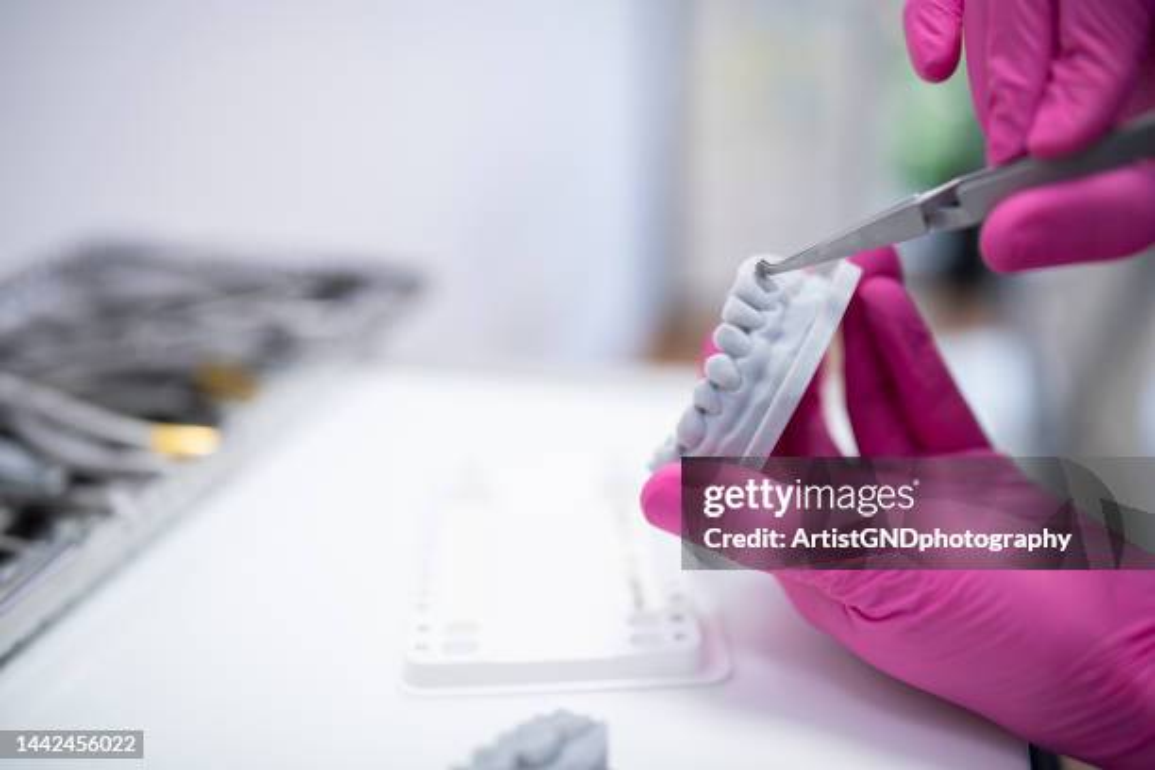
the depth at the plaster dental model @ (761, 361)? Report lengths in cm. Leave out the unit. 26
